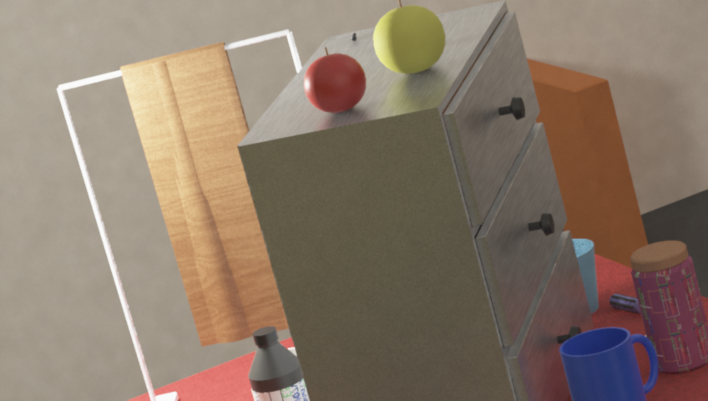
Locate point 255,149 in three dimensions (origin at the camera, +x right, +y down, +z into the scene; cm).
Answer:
(-11.0, -5.7, 299.7)

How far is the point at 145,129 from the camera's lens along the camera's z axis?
3.446 meters

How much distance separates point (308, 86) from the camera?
118.51 inches

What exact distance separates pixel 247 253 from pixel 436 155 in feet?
1.921

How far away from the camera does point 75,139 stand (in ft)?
11.347

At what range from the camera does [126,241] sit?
20.475ft

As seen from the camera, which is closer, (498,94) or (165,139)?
(498,94)

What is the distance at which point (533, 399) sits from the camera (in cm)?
306.4

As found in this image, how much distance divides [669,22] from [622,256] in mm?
755

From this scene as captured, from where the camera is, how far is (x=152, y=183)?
624.1cm

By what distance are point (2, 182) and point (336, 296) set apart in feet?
10.416

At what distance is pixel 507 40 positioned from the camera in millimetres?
3271

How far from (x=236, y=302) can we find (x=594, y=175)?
9.012 ft

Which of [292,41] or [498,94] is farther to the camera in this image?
[292,41]

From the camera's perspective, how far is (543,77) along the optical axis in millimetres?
6275

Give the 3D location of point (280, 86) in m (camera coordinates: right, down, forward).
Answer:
(-0.172, -0.268, 6.318)

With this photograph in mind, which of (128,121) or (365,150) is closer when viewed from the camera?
(365,150)
